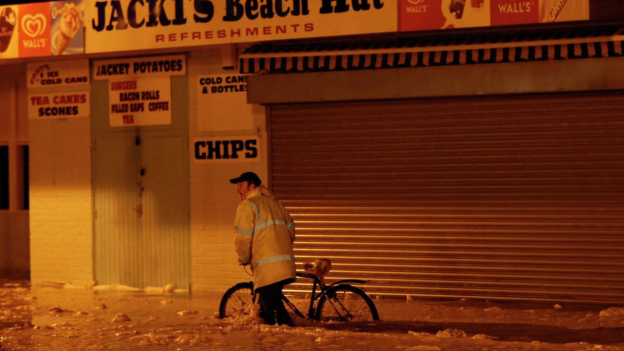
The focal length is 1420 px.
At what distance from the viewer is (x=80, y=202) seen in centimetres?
2245

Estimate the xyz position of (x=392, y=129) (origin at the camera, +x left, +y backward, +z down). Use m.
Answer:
(-1.11, -19.37, -0.63)

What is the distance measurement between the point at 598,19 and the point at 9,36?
29.5 ft

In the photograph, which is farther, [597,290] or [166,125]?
[166,125]

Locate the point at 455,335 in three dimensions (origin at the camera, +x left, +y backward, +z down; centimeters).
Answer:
(-140, -1382, 157)

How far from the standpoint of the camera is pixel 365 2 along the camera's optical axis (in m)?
18.7

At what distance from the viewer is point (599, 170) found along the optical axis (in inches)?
705

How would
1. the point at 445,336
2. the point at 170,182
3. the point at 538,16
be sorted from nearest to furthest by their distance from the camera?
the point at 445,336 → the point at 538,16 → the point at 170,182

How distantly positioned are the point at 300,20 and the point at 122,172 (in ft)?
14.7

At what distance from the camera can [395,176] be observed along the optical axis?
19.4m

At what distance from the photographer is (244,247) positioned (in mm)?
14250

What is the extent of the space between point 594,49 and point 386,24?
281 cm

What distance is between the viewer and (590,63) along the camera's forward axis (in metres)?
17.4

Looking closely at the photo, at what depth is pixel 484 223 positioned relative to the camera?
61.4ft

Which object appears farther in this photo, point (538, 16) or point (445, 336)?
point (538, 16)

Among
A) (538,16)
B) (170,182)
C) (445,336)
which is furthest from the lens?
(170,182)

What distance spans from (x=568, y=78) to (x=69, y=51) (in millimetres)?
7675

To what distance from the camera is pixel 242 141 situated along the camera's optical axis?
20.7 m

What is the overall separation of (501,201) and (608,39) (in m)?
2.68

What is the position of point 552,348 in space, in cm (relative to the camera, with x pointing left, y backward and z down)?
(-215, -1266, 154)

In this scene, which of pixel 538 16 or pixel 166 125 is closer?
pixel 538 16

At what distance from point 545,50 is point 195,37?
16.6 ft

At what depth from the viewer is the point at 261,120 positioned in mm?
20531
